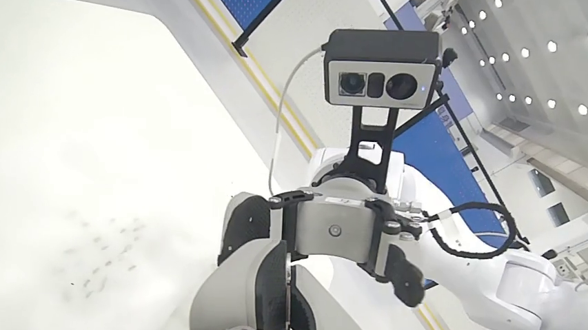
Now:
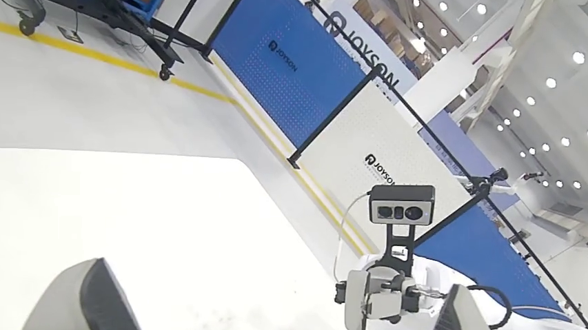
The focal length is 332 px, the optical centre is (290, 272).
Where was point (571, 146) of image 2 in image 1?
[530, 58]
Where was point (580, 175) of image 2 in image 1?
[533, 90]
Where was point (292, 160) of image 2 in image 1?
[238, 45]
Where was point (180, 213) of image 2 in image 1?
[56, 76]
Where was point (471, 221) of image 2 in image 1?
[428, 129]
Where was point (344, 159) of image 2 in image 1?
[297, 46]
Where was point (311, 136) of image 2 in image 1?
[260, 14]
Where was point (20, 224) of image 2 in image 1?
out of view
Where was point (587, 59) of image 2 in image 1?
out of view
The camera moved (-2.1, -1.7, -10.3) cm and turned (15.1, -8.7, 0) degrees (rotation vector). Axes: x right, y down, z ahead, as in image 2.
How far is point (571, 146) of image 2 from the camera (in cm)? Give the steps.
Match in image 1: (530, 58)
Lens distortion: too large to triangulate
Estimated depth: about 584.7 cm
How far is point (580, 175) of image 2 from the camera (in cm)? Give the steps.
Match in image 1: (533, 90)
Lens distortion: too large to triangulate
Estimated depth: about 605.6 cm
